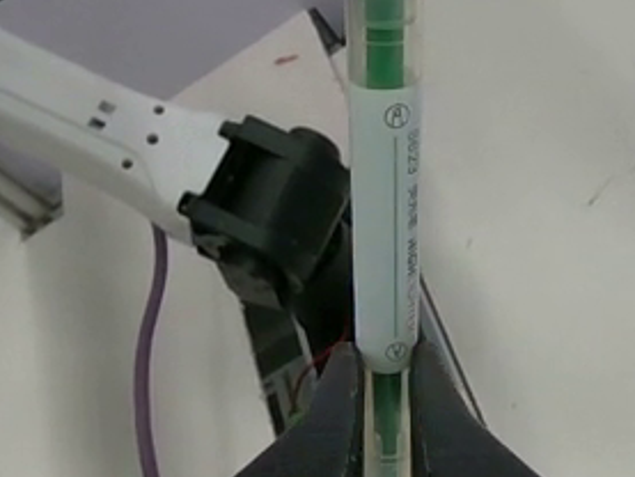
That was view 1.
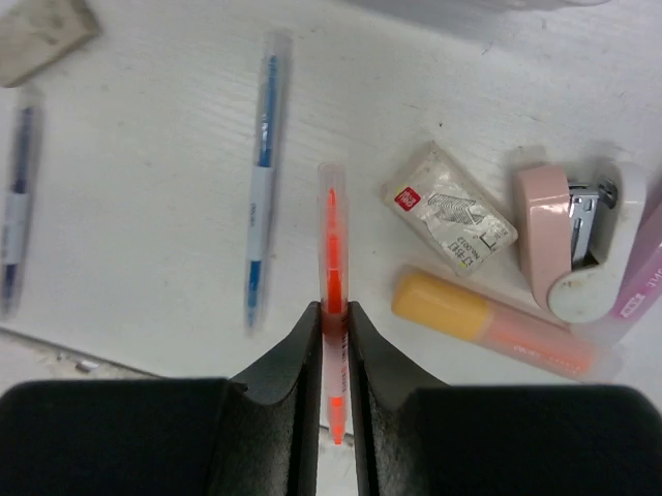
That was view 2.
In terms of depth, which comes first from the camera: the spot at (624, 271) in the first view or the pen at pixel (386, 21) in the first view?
the pen at pixel (386, 21) in the first view

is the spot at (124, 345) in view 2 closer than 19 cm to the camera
nope

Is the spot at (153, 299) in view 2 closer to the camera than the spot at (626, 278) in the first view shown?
yep

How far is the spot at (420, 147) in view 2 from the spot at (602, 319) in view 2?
11.5 cm

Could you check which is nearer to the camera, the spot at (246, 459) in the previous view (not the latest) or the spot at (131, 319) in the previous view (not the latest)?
the spot at (246, 459) in the previous view (not the latest)

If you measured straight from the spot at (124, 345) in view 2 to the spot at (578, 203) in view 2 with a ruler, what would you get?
25.8 cm

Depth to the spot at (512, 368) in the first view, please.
49.8 cm

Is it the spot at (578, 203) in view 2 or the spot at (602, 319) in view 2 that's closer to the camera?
the spot at (578, 203) in view 2

